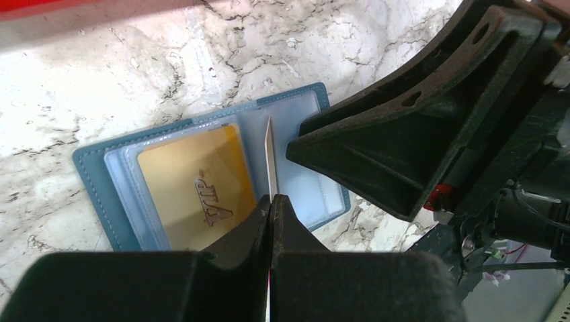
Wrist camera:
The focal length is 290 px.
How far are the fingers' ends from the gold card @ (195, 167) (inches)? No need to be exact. Approximately 2 inches.
